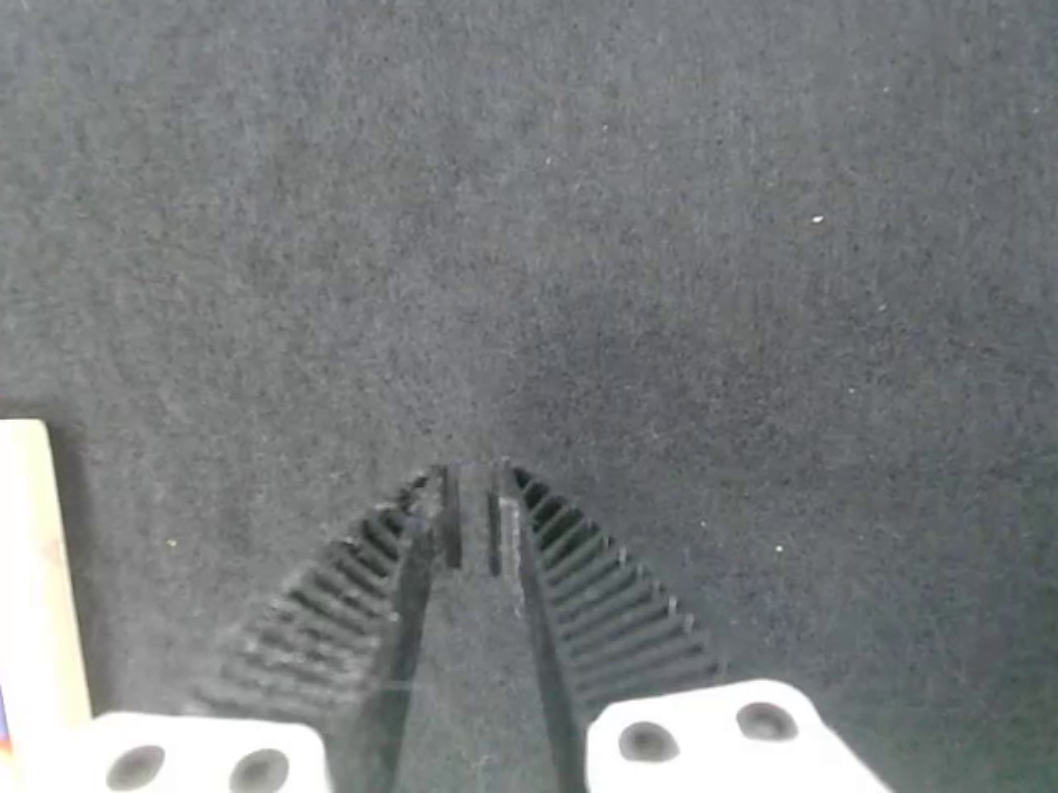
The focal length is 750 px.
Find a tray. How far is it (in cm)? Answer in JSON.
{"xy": [33, 579], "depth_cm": 13.8}
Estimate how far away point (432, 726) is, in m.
0.15
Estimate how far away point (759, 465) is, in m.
0.14
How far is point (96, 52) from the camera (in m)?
0.13
